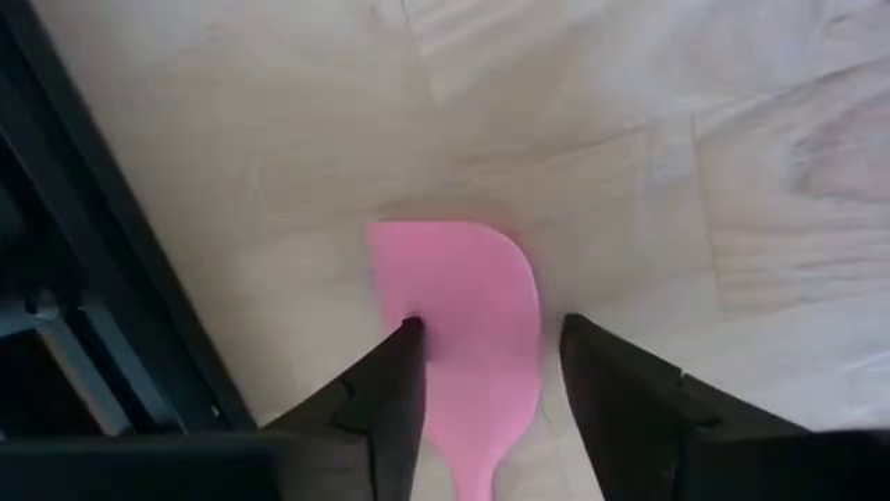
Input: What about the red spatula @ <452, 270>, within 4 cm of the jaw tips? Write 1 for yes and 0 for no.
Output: 1
